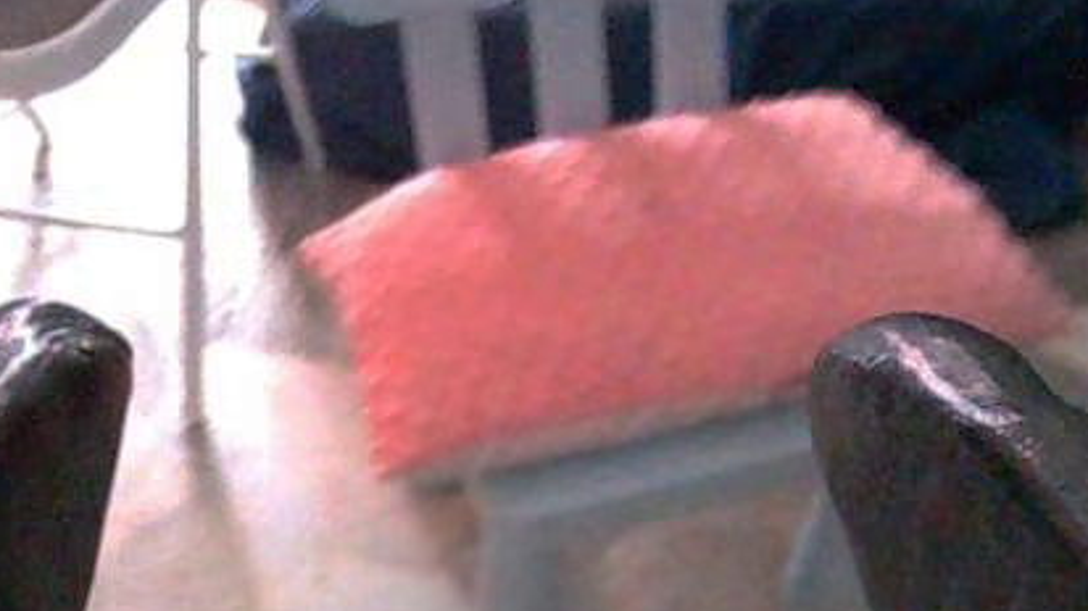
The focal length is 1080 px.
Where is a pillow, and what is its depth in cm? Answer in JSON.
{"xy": [580, 291], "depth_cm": 63.4}
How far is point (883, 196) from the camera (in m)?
0.68
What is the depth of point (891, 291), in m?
0.63
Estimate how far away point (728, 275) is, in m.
0.64
